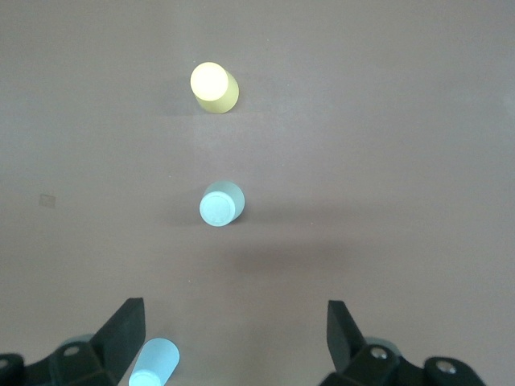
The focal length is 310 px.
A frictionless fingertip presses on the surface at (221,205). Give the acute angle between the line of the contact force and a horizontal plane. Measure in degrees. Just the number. 86
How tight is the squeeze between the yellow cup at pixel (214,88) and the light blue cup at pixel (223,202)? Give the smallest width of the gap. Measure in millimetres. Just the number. 114
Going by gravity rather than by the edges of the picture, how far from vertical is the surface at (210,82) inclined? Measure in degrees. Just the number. 84
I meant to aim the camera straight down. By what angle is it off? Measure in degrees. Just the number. 7
